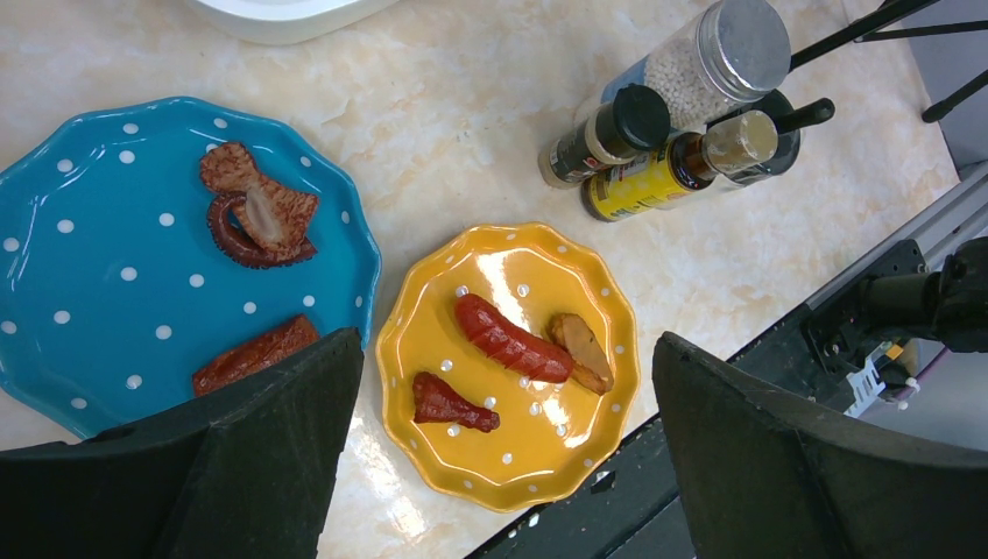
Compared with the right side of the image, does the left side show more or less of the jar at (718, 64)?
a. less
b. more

a

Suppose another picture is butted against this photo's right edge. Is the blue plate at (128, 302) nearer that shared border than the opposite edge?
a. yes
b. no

b

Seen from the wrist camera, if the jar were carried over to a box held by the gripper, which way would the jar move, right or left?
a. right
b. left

b

